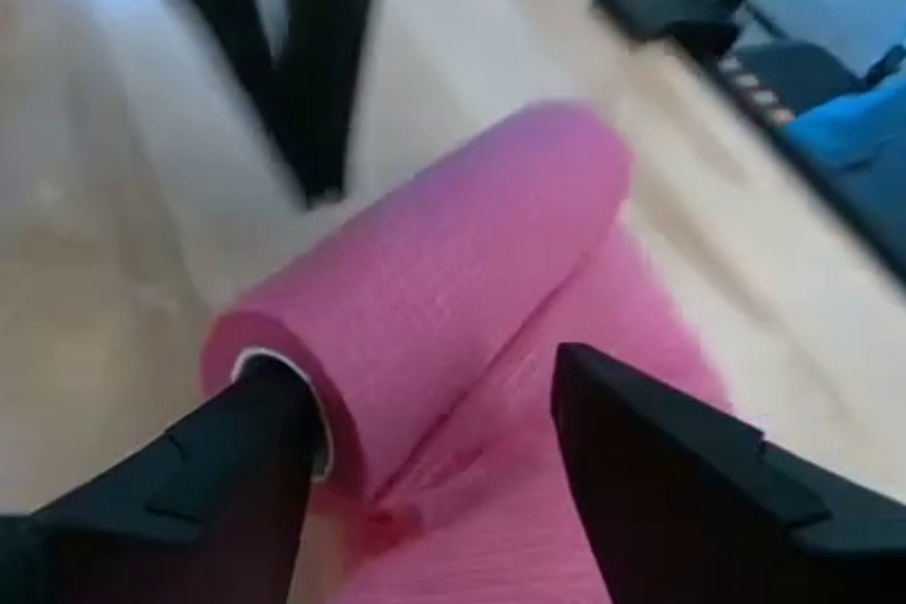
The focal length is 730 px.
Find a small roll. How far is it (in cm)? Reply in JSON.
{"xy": [399, 307], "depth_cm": 12.0}
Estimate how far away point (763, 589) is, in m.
0.056
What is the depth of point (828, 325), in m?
0.196
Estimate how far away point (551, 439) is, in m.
0.138
